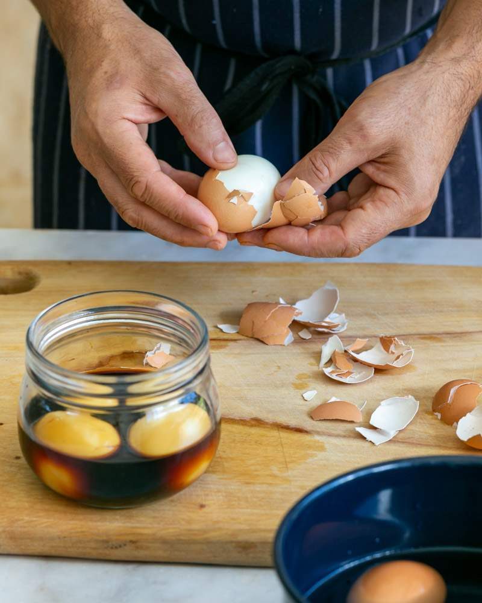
Give me the width of the glass jar, please. (Unit: mm) Reply in plain English.
roughly 112 mm
How long is the jar rim please? (Unit: mm) Reply in plain English.
I'd guess 101 mm.
What distance separates the jar rim near (128,375) from the glass jar near (117,398)? (Unit: mm) Reply in plain English.
14 mm or so.
I'd like the distance from the camera to the jar rim. (Unit: mm) Reply in plain English.
Looks like 701 mm.
